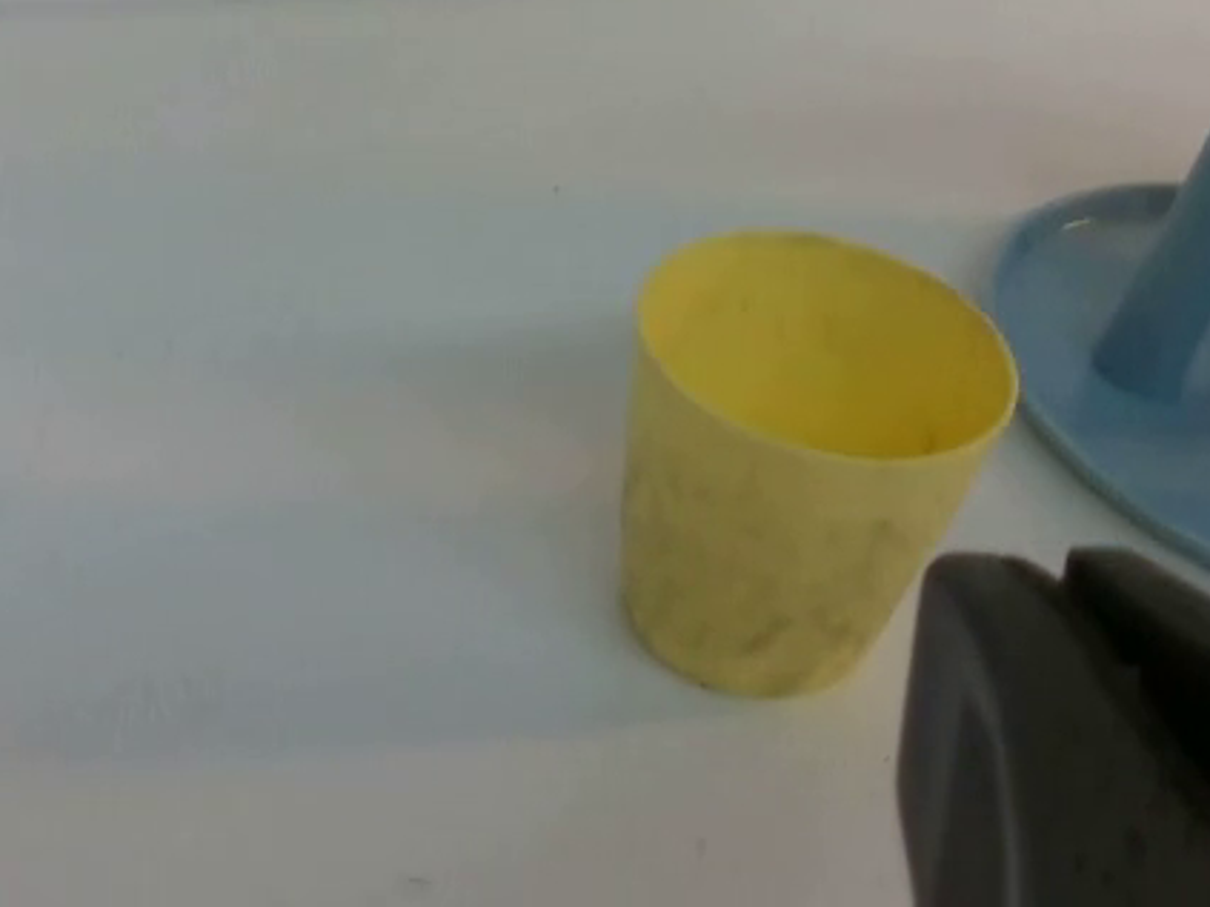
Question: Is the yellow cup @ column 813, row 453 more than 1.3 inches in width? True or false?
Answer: True

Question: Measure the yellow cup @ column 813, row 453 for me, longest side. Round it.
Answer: 4 inches

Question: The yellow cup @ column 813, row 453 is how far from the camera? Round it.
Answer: 13 inches

